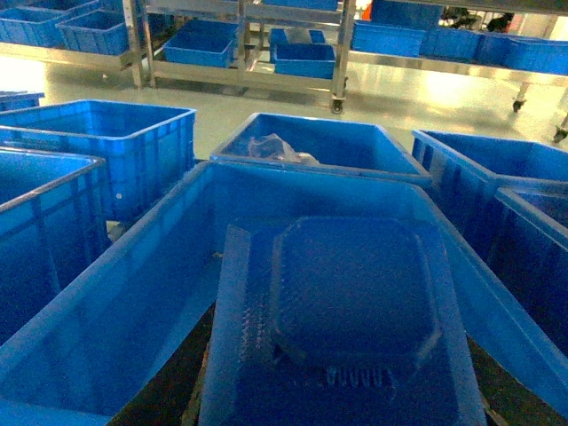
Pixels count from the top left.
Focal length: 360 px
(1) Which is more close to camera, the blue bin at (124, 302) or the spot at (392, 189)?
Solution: the blue bin at (124, 302)
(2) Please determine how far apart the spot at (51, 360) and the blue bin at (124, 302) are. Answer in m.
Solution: 0.085 meters
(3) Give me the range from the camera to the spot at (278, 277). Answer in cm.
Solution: 6.7 centimeters
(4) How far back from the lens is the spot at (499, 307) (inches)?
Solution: 10.7 inches
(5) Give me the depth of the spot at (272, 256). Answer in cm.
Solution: 7.0 centimeters
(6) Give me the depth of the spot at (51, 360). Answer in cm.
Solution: 20.7 centimeters
